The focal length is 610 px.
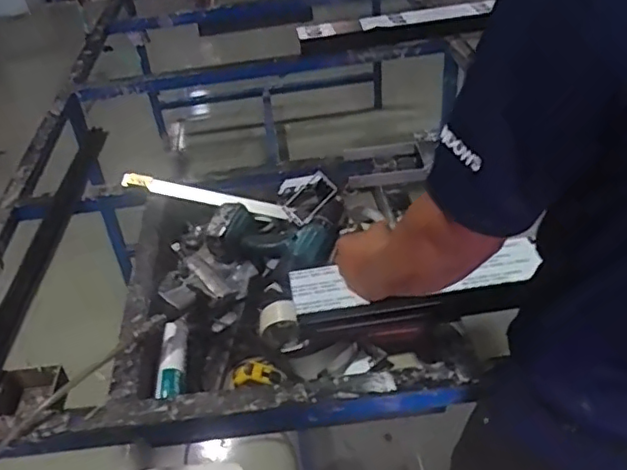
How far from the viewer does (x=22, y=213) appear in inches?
52.77

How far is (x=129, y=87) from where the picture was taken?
1855mm

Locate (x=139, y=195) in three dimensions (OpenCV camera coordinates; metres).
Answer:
(-0.383, -0.087, 1.334)

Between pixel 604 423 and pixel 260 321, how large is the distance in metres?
0.58

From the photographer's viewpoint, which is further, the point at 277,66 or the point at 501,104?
the point at 277,66

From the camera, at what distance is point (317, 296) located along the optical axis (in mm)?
942

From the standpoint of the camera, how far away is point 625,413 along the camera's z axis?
600 mm

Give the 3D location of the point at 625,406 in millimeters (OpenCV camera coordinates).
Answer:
(294, 162, 598)

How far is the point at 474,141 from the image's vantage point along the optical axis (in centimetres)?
46.8

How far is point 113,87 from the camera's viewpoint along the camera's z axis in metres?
1.83

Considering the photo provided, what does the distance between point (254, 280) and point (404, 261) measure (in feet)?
1.82

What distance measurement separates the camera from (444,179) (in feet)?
1.67

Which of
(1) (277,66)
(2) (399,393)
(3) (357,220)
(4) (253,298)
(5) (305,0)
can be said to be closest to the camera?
(2) (399,393)

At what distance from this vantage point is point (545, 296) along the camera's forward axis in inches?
24.05

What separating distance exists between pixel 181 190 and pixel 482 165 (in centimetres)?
91.7

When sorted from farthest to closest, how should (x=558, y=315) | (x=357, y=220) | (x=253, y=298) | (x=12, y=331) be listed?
(x=357, y=220), (x=253, y=298), (x=12, y=331), (x=558, y=315)

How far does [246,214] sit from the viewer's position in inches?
48.69

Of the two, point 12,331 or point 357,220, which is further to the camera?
point 357,220

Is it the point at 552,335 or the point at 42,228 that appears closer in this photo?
the point at 552,335

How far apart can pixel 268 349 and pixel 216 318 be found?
135 mm

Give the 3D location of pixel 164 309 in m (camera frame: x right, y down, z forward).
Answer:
(-0.250, 0.125, 1.020)

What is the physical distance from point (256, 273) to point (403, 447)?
758mm

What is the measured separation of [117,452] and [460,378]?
0.84 metres
